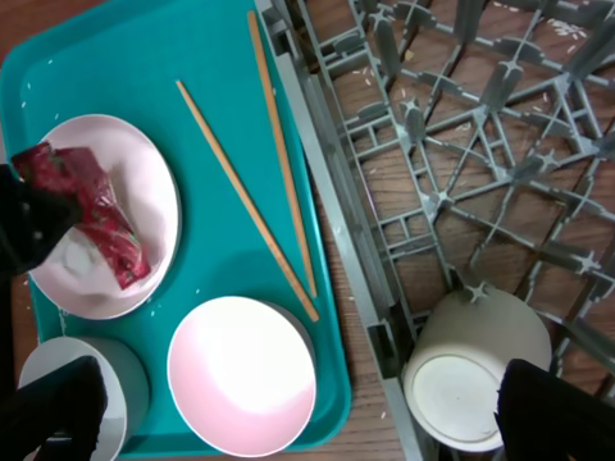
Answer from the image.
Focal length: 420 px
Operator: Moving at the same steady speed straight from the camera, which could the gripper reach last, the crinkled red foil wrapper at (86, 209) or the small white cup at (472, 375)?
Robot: The crinkled red foil wrapper
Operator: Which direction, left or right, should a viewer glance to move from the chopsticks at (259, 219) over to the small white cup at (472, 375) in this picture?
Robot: Right
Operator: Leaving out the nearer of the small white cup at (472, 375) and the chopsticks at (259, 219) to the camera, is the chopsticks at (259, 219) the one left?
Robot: Yes
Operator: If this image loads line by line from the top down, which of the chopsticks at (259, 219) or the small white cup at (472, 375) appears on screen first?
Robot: The chopsticks
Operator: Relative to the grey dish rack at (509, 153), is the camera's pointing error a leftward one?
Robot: Yes
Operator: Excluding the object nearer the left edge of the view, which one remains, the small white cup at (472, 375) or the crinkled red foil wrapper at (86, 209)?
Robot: The small white cup
